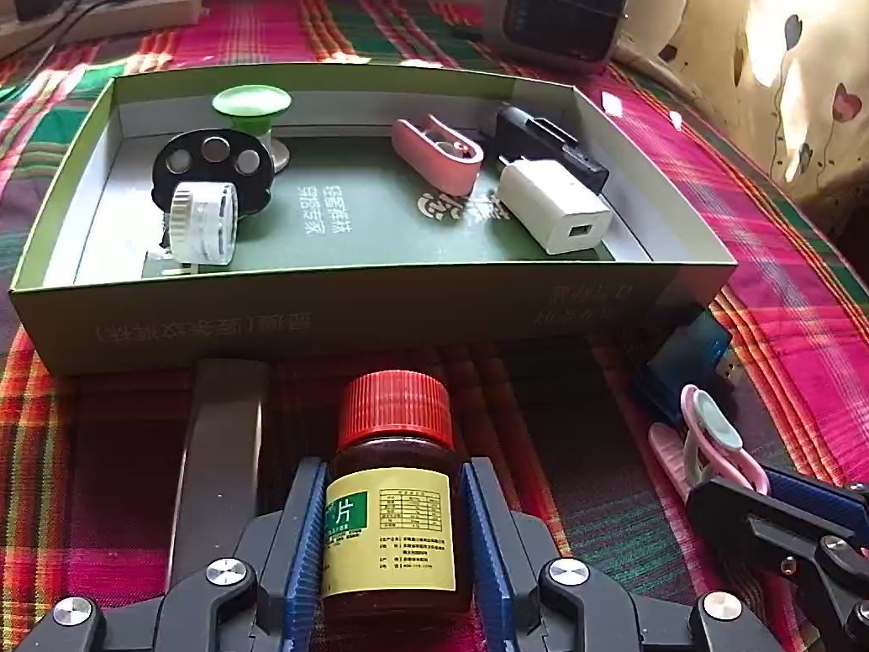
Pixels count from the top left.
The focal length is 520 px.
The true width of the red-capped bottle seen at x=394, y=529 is 2.8 cm.
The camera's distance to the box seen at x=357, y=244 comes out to 18.8 cm.
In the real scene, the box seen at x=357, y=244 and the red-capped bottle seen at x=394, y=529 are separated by 11.8 cm, point to point.
